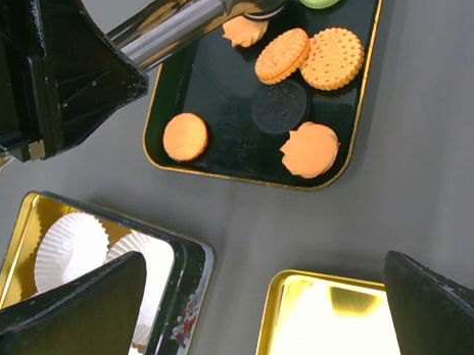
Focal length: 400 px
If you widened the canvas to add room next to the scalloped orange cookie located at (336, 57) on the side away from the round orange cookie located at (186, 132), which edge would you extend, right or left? Right.
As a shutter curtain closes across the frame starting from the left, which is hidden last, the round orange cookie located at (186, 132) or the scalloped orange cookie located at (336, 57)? The scalloped orange cookie.
